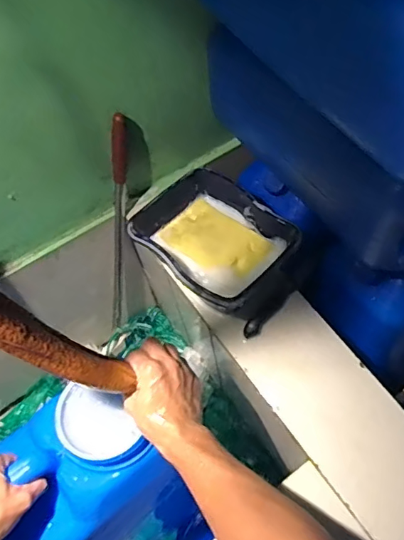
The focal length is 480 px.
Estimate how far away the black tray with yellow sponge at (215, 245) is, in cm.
68.8
